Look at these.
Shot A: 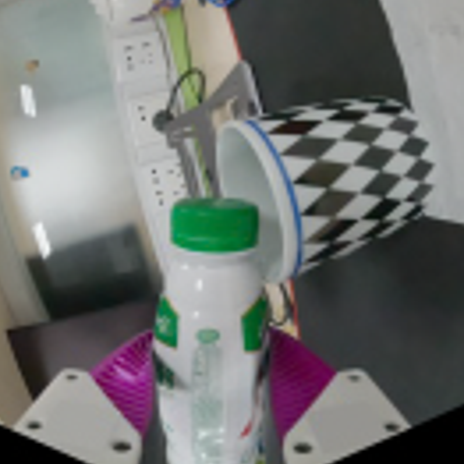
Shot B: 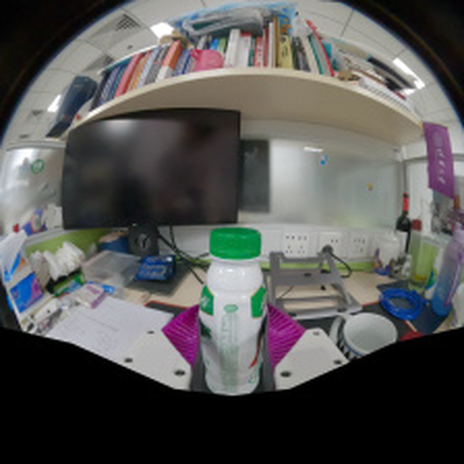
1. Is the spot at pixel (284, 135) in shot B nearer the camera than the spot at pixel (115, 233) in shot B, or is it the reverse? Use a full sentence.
Looking at the spot at pixel (284, 135) in shot B and the spot at pixel (115, 233) in shot B, the camera sits closer to the spot at pixel (284, 135) in shot B.
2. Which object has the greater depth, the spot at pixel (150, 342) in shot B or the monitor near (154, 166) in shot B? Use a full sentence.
As for the spot at pixel (150, 342) in shot B and the monitor near (154, 166) in shot B, the farther away is the monitor near (154, 166) in shot B.
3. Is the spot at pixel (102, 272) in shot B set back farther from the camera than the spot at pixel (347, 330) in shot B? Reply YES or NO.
YES
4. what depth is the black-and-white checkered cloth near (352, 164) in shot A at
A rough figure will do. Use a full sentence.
The picture puts the black-and-white checkered cloth near (352, 164) in shot A at a depth of 115 millimeters.
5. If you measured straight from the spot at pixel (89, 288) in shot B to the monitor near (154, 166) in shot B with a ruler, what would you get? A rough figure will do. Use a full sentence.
distance from the spot at pixel (89, 288) in shot B to the monitor near (154, 166) in shot B is roughly 352 millimeters
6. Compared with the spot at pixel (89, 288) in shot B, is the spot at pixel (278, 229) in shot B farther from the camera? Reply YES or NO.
YES
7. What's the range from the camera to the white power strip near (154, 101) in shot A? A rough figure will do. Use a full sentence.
The distance between the lens and the white power strip near (154, 101) in shot A is 474 millimeters.
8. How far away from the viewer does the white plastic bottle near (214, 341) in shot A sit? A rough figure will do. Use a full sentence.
The estimated depth of the white plastic bottle near (214, 341) in shot A from the camera is 106 millimeters.
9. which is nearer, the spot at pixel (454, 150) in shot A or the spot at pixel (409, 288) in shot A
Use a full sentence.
The nearer to the camera, of the spot at pixel (454, 150) in shot A and the spot at pixel (409, 288) in shot A, is the spot at pixel (454, 150) in shot A.
